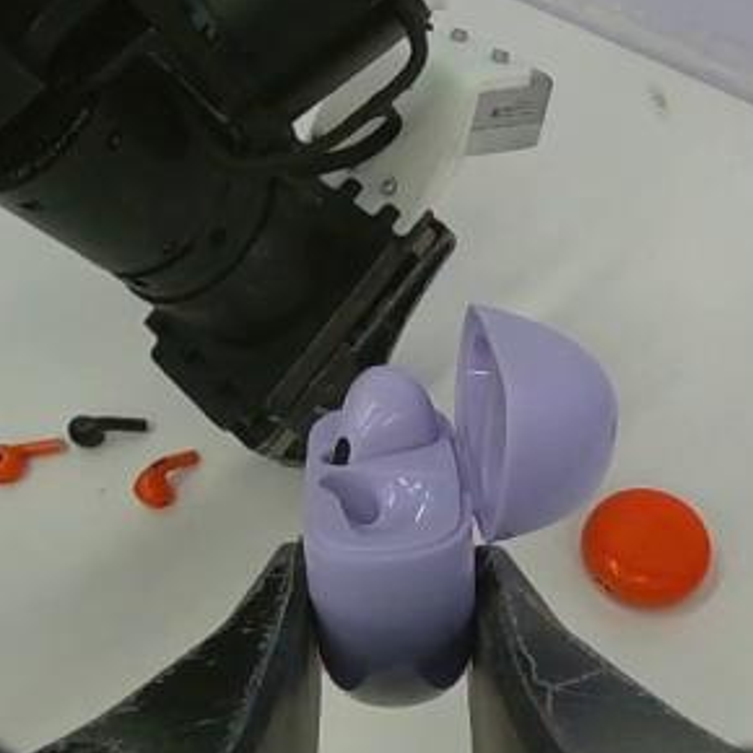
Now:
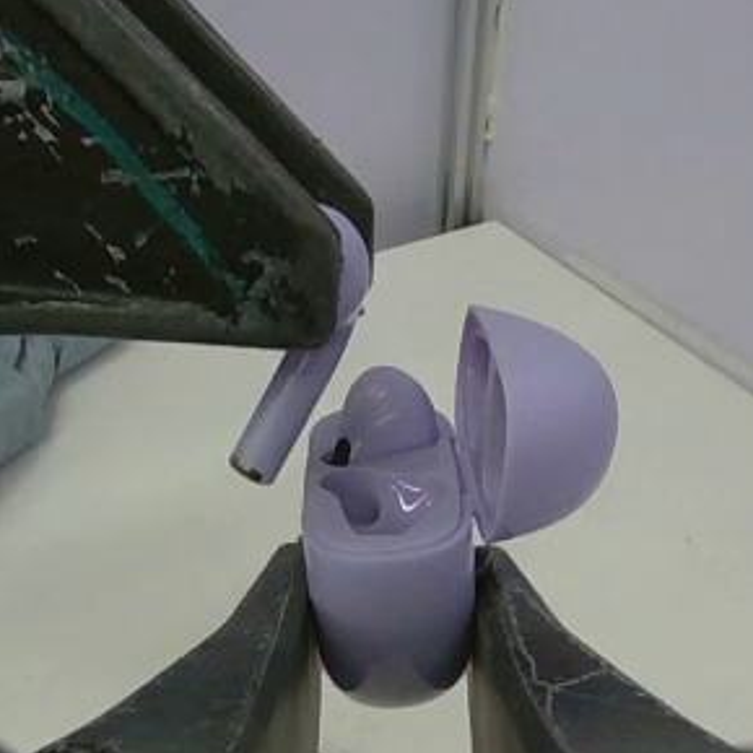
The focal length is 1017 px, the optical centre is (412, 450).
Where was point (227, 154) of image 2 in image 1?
moved
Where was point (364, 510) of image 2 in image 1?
moved
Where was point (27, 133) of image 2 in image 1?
moved
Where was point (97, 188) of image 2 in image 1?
moved
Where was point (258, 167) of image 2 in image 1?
moved
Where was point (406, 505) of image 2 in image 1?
moved
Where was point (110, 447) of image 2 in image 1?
out of view
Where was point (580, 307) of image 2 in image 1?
out of view
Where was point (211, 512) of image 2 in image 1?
out of view
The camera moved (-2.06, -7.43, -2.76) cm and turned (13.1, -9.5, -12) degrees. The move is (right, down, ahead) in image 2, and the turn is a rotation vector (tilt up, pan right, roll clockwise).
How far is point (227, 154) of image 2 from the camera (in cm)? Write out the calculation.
In image 1: it moved, so can't triangulate
Depth ~ 9.5 cm
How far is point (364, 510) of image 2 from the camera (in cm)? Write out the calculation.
In image 1: it moved, so can't triangulate
Depth ~ 12.3 cm
